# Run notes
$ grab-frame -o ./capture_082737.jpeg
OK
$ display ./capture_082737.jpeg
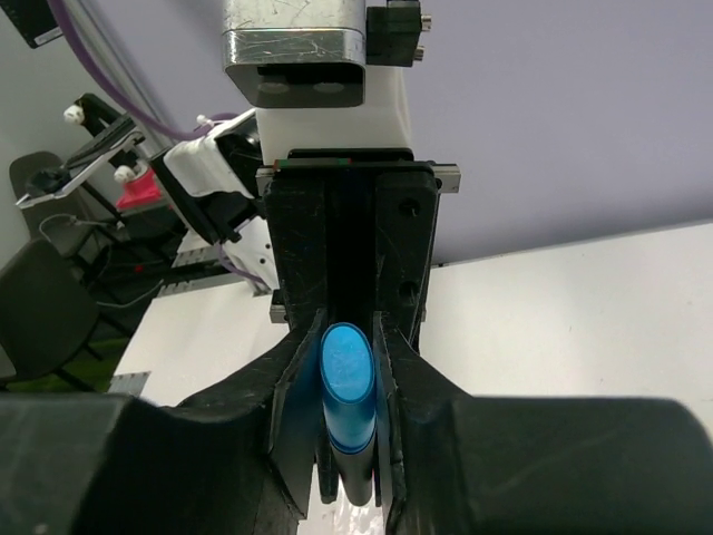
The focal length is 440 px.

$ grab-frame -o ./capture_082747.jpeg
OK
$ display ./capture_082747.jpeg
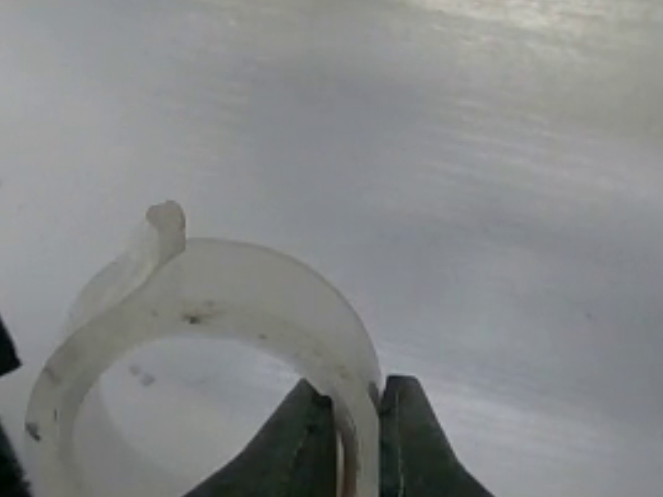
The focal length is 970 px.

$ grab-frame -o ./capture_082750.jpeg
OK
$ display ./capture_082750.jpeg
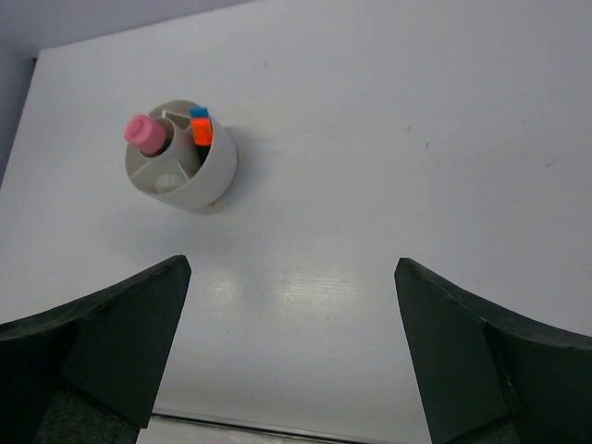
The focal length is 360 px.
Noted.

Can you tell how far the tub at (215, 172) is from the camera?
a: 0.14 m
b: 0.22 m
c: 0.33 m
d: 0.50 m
d: 0.50 m
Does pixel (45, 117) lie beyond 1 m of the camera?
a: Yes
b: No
b: No
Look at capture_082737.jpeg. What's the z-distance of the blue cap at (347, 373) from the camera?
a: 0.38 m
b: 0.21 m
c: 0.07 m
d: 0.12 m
d: 0.12 m
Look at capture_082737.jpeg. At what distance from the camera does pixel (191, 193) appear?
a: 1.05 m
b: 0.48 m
b: 0.48 m
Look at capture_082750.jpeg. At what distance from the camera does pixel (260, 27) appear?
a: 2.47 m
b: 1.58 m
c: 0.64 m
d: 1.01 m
c: 0.64 m
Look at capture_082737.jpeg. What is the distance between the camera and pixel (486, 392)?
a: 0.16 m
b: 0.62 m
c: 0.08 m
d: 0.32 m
b: 0.62 m
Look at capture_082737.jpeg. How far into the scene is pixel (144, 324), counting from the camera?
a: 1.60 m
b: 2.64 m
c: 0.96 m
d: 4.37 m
c: 0.96 m
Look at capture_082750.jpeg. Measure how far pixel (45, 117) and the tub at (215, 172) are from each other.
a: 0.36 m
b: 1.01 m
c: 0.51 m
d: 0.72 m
c: 0.51 m
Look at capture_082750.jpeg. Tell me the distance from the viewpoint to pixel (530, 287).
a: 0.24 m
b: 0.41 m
b: 0.41 m
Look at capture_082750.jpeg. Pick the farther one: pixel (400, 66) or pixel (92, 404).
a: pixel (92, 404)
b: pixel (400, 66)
b: pixel (400, 66)
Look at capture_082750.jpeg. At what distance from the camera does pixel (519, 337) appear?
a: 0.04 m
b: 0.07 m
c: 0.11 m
b: 0.07 m
